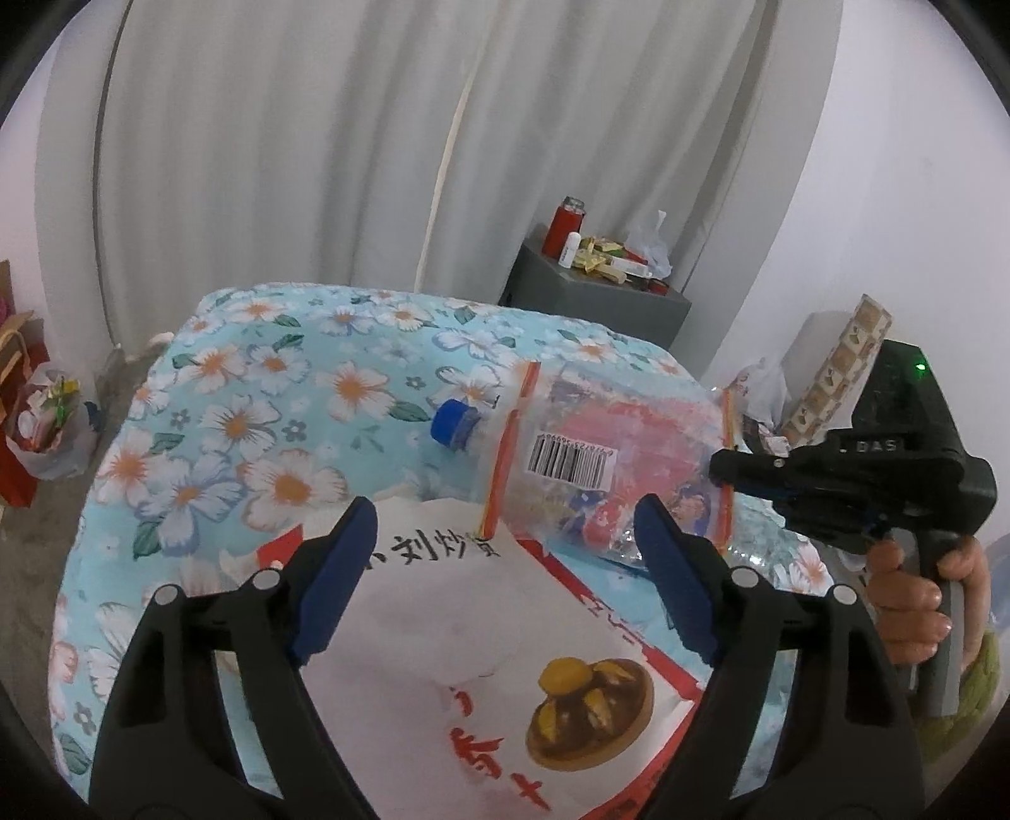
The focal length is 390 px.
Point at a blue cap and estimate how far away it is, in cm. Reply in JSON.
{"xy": [456, 424], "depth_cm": 25.7}
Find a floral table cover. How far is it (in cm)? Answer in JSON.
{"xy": [266, 404], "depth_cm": 24.7}
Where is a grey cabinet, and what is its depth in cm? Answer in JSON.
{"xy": [600, 303], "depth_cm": 104.2}
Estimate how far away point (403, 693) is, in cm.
10.4
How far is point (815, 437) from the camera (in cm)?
122.9
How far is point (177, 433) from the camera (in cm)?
19.7
